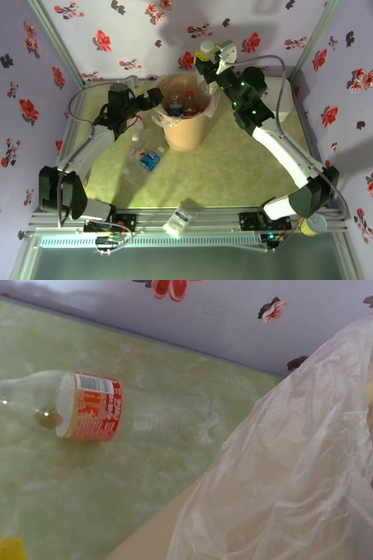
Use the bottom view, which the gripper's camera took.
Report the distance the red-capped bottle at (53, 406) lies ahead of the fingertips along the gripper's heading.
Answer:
24.0 centimeters more.
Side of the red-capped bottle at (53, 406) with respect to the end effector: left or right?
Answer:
Left for the red-capped bottle at (53, 406).
